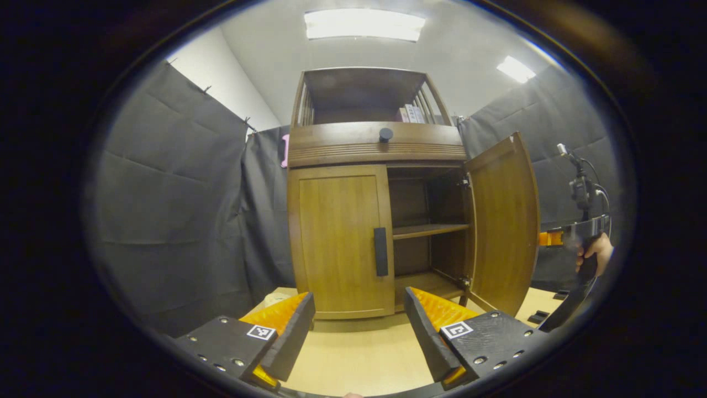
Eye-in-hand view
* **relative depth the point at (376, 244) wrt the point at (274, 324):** 8.6 in
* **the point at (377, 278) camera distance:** 11.6 in
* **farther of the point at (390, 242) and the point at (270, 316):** The point at (390, 242)
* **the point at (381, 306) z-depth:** 11.5 in
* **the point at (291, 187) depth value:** 11.7 in
